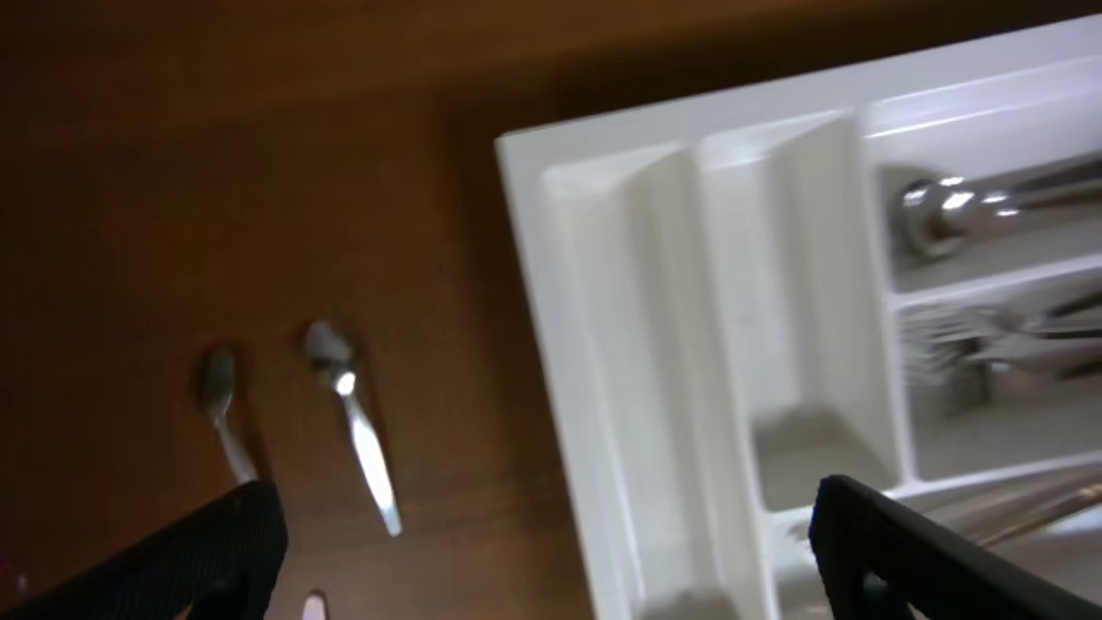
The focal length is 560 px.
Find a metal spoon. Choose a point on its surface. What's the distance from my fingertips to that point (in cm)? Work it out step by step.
Where the fingertips would meet: at (547, 509), depth ~ 9.5 cm
Metal spoon: at (331, 355), depth ~ 32.9 cm
Ahead = object depth - fingertip depth = 32.9 - 9.5 = 23.4 cm
Right of the fingertips ~ -13.0 cm
Down from the fingertips ~ -0.8 cm
Distance = sqrt(ahead**2 + right**2 + down**2) = sqrt(23.4**2 + (-13.0)**2 + (-0.8)**2) = 26.8 cm
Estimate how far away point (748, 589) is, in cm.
31.4
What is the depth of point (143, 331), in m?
0.330
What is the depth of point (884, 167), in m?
0.315
